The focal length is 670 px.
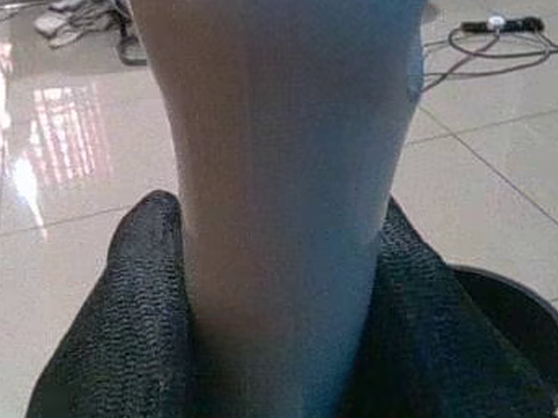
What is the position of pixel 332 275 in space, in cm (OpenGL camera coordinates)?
(0.5, -0.6, -6.1)

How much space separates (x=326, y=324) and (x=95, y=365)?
0.072 feet

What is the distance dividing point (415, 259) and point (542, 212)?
1.348 m

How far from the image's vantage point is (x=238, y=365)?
2.64 inches

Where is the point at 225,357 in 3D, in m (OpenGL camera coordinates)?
(-0.006, -0.015, -0.067)

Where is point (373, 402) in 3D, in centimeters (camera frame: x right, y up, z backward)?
(0.9, -2.0, -6.9)

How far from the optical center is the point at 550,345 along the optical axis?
0.824m

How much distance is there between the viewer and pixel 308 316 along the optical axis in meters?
0.063

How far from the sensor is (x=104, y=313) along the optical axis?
0.063 metres

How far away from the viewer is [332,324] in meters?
0.065

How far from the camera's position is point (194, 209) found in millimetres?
60

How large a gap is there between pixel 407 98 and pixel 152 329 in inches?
1.23

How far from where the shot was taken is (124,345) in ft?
0.193

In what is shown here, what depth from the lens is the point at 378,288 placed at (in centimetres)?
7.1

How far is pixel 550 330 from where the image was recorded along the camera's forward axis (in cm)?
82.2
